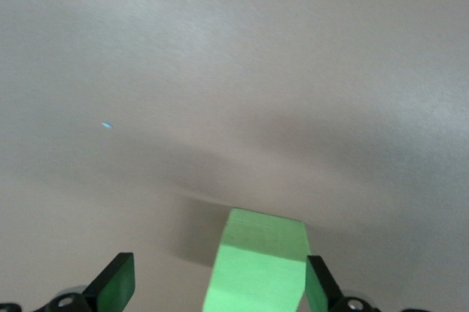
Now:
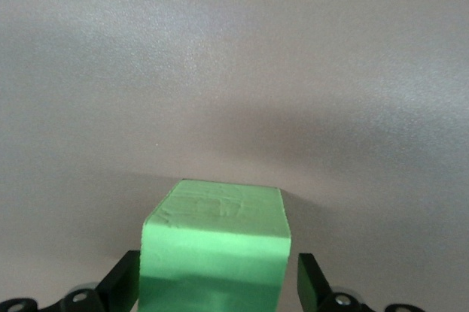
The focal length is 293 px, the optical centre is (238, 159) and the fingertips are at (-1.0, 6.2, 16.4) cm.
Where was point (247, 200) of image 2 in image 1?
[281, 230]
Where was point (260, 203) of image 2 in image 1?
[290, 233]
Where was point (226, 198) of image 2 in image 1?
[267, 227]
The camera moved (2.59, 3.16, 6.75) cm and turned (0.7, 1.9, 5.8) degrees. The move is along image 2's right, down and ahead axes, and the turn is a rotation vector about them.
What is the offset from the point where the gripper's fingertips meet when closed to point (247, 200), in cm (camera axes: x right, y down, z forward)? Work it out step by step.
Match in image 1: (281, 230)
Lens distortion: small
Without the rotation = (281, 230) rotated by (-0.7, -1.9, -5.8) degrees = (278, 229)
Parallax in x = 278 - 247 = 31 px
Pixels from centre = 278 - 238 = 40 px
Depth = (focal length * move right - pixels from centre * move ahead) / parallax = (293 * 2.59 - 40 * 6.75) / 31 = (758.87 - 270) / 31 = 488.87 / 31 = 15.8 cm
Right of the camera = (x - centre x) * depth / focal length = (247 - 238) * 15.8 / 293 = 0.5 cm
Down from the camera = (y - centre y) * depth / focal length = (200 - 159) * 15.8 / 293 = 2.2 cm
From the fingertips = (right, down, depth) - fingertips = (0.5, 2.2, 15.8) - (-1.0, 6.2, 16.4) = (1.5, -4.0, -0.6) cm
Between the fingers? no
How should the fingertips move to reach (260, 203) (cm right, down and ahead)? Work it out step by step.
Match in image 1: (290, 233)
Lens distortion: small
Without the rotation = (290, 233) rotated by (-0.7, -1.9, -5.8) degrees = (288, 231)
Parallax in x = 288 - 260 = 28 px
Pixels from centre = 288 - 238 = 50 px
Depth = (focal length * move right - pixels from centre * move ahead) / parallax = (293 * 2.59 - 50 * 6.75) / 28 = (758.87 - 337.5) / 28 = 421.37 / 28 = 15.0 cm
Right of the camera = (x - centre x) * depth / focal length = (260 - 238) * 15.0 / 293 = 1.1 cm
Down from the camera = (y - centre y) * depth / focal length = (203 - 159) * 15.0 / 293 = 2.3 cm
From the fingertips = (right, down, depth) - fingertips = (1.1, 2.3, 15.0) - (-1.0, 6.2, 16.4) = (2.1, -3.9, -1.4) cm
Between the fingers? no
